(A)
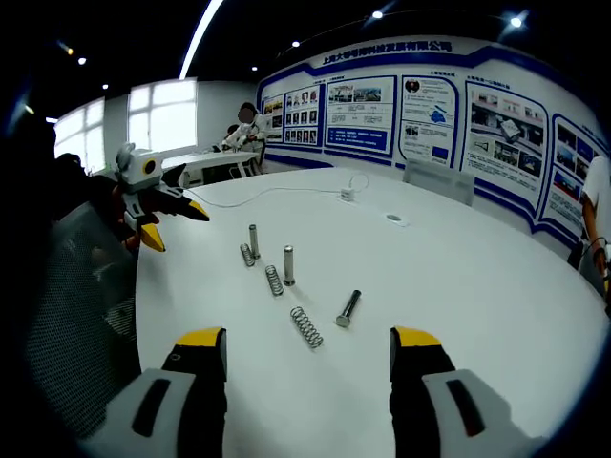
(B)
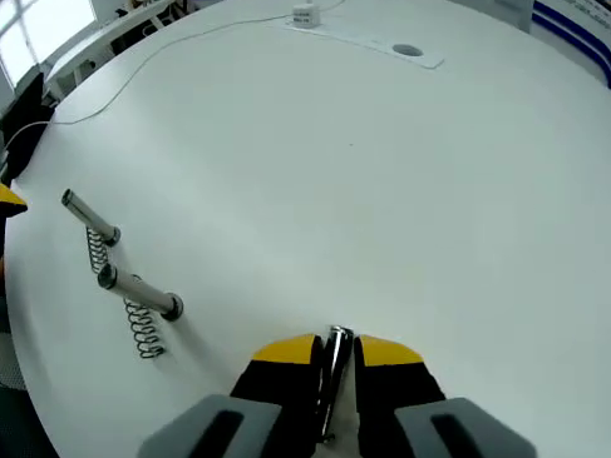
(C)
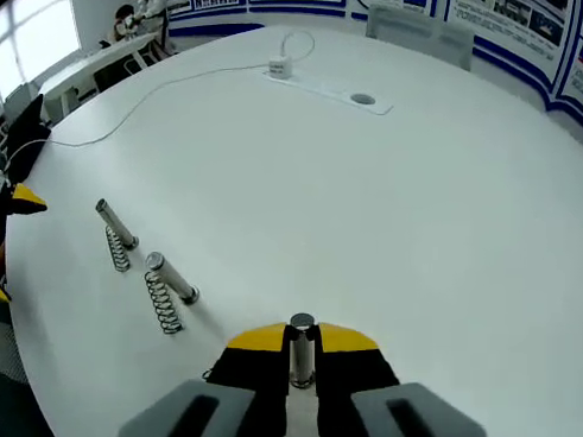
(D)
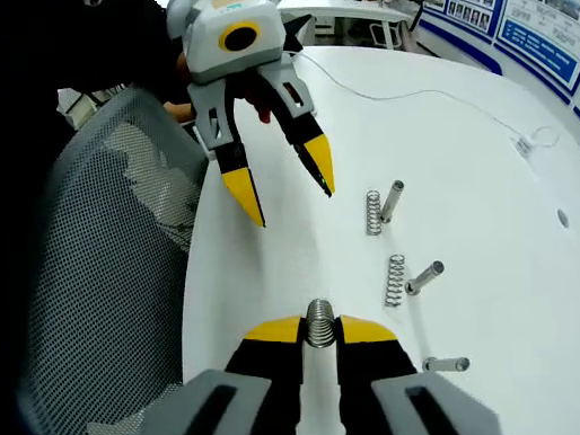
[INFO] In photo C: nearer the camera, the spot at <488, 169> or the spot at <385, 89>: the spot at <488, 169>
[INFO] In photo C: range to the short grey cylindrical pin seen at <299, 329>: 11.2 cm
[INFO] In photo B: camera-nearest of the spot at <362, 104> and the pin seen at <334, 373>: the pin seen at <334, 373>
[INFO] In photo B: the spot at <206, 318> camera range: 13.6 cm
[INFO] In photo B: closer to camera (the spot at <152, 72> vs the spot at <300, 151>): the spot at <300, 151>
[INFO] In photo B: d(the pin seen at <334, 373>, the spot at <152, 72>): 45.4 cm
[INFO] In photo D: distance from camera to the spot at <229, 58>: 14.2 cm
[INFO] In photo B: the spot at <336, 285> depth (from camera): 13.8 cm
